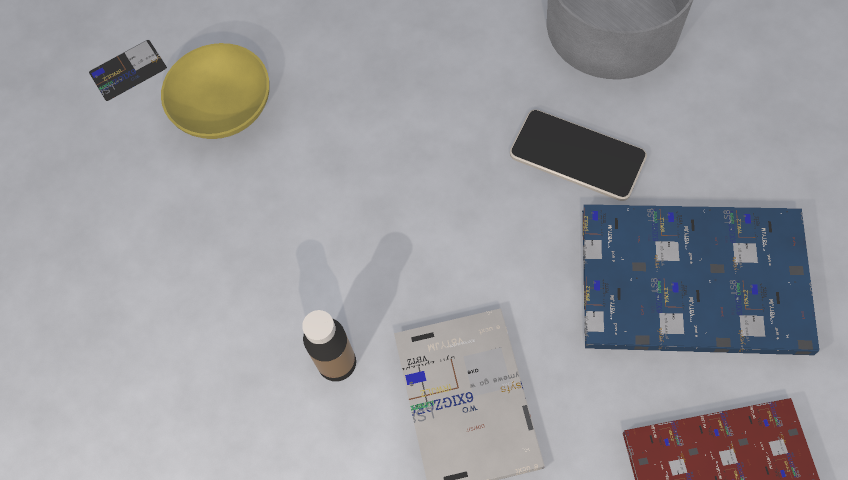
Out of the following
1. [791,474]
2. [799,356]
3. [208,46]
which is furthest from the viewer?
[208,46]

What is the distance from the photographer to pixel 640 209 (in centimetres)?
103.5

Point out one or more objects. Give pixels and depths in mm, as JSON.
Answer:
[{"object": "bowl", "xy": [215, 91], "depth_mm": 1147}]

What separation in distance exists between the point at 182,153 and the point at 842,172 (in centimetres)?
76.9

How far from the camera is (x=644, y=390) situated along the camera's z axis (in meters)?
0.970

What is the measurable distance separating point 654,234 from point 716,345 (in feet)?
0.452

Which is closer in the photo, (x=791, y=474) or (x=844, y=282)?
(x=791, y=474)

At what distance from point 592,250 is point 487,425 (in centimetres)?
22.5

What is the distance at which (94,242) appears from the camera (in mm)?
1077

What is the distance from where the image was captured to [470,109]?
112.0 cm

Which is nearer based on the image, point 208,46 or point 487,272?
point 487,272

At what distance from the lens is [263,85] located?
3.700 ft

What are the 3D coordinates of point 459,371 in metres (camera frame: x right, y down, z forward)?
(0.037, 0.138, 0.975)

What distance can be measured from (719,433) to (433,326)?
0.310 meters

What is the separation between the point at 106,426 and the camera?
988 millimetres

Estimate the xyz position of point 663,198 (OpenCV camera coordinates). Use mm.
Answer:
(272, -47, 1057)

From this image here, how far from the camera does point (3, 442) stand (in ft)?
3.239

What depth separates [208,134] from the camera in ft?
3.556
